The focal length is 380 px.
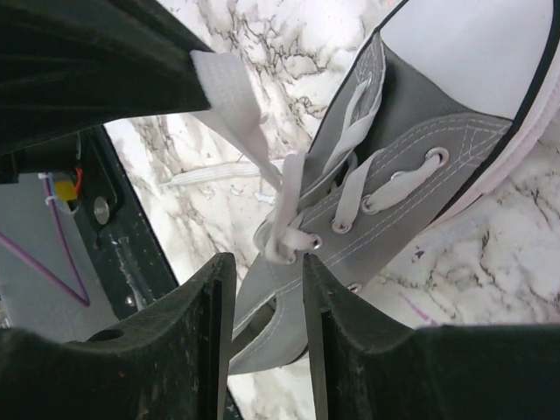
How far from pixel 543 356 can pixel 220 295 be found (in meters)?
0.09

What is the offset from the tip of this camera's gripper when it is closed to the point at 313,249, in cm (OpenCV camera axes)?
(2.1, -0.1, 3.0)

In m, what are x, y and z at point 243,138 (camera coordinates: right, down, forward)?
(-0.010, -0.021, 0.110)

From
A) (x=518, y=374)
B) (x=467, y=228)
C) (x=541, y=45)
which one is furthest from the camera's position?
(x=467, y=228)

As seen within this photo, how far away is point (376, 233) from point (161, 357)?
12.7 centimetres

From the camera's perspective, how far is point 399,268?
0.705ft

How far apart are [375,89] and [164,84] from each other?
0.327 ft

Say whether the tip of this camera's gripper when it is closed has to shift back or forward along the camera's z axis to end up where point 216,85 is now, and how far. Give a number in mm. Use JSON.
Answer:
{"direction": "back", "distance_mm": 51}

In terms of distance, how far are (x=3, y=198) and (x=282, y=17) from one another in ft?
1.93

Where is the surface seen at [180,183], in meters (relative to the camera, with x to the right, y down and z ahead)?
(-0.085, -0.023, 0.324)

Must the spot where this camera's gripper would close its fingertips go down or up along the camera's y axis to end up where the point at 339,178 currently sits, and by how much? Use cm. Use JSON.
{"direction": "up", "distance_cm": 3.4}

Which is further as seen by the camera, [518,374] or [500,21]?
[500,21]

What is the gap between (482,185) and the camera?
0.538 feet

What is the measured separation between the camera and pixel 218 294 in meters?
0.11

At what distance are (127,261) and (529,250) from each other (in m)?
0.36

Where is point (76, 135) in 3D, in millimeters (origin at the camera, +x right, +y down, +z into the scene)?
(-217, -80, 404)

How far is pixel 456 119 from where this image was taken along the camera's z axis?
148 millimetres

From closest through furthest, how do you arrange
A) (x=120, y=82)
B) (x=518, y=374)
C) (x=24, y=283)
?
(x=518, y=374)
(x=120, y=82)
(x=24, y=283)

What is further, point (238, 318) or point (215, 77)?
point (238, 318)

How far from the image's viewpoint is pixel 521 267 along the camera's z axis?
6.97 inches

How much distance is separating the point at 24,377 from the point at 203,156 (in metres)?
0.28

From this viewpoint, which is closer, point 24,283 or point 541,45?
point 541,45

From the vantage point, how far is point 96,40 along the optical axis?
74mm

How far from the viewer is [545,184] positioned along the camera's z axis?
167mm

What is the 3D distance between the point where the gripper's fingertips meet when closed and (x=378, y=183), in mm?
58

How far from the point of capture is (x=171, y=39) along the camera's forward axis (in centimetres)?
9.2

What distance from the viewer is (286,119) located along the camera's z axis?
250 mm
